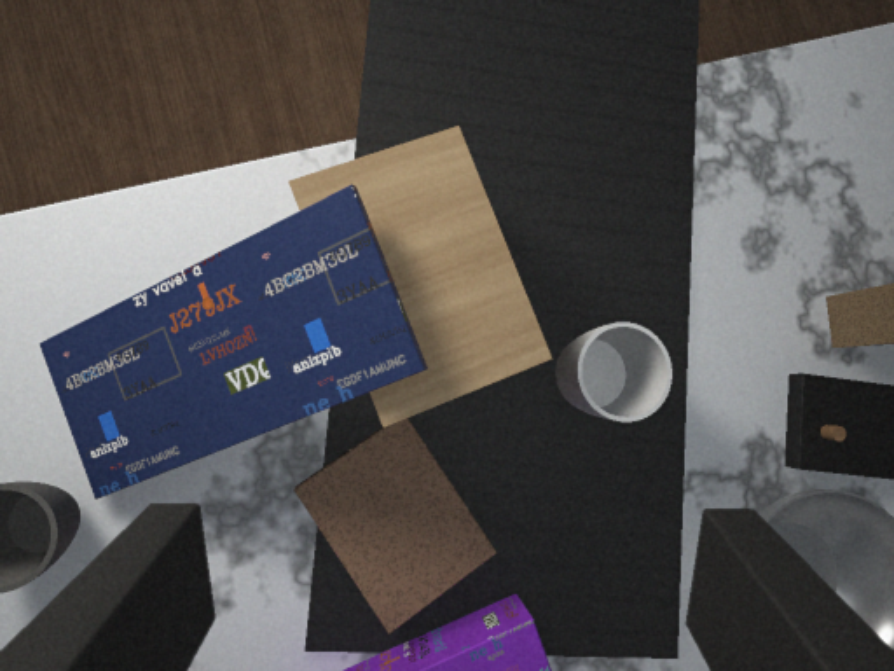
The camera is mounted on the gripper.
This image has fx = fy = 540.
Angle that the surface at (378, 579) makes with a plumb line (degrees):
90°
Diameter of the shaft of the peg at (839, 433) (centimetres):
1 cm
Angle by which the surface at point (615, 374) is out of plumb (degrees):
89°
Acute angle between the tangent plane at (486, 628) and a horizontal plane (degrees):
90°
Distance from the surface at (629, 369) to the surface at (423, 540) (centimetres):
16 cm
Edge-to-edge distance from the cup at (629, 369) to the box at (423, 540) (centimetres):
8 cm
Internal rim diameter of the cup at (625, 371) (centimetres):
5 cm
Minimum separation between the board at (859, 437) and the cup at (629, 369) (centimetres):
11 cm
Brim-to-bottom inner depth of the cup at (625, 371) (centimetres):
4 cm
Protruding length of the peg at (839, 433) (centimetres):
1 cm
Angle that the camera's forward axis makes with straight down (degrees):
9°
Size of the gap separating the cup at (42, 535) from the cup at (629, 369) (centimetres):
27 cm
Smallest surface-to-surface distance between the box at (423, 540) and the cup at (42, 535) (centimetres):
11 cm
